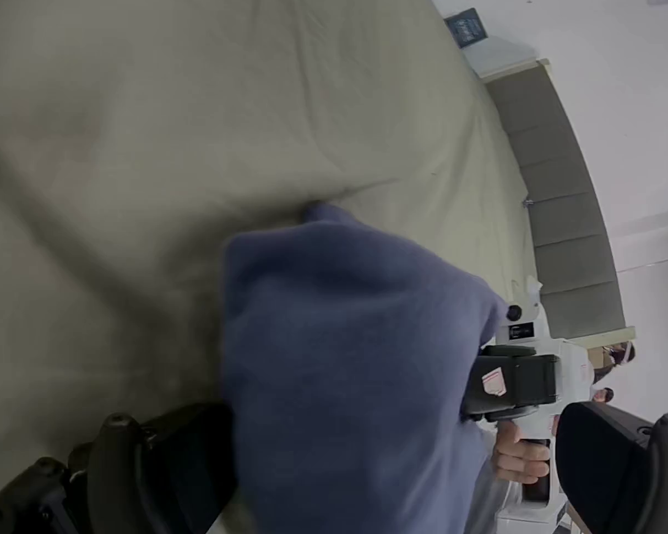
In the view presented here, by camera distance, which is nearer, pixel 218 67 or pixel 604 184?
pixel 218 67

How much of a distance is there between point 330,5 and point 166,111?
0.565 feet

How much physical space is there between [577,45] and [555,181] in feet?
2.42

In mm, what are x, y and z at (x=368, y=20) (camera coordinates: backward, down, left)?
(-226, -223, -19)

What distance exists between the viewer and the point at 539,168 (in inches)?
35.64

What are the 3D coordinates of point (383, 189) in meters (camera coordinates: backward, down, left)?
(-0.198, -0.051, -0.031)

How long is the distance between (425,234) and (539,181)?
956mm

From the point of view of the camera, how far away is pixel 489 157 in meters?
0.62

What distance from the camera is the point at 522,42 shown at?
0.91 metres

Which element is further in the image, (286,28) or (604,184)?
(604,184)

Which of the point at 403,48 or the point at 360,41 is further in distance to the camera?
the point at 403,48

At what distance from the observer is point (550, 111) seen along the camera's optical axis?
89.6 centimetres

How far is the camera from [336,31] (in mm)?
178

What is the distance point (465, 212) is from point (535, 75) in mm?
1136

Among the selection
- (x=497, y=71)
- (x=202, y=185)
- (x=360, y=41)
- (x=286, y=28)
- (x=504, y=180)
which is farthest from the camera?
(x=497, y=71)

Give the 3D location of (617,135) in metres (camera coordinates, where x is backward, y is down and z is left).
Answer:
(-1.357, -0.903, -1.840)

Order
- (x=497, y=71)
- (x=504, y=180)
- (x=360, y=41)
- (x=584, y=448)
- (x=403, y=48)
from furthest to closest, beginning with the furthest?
(x=497, y=71) > (x=504, y=180) > (x=403, y=48) > (x=360, y=41) > (x=584, y=448)

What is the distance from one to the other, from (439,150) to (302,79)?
0.22m

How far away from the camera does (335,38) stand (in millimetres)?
176

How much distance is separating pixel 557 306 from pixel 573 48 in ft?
3.82

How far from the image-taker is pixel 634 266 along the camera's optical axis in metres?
2.25

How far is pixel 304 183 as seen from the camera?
138 mm

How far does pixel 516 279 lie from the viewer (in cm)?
64.5
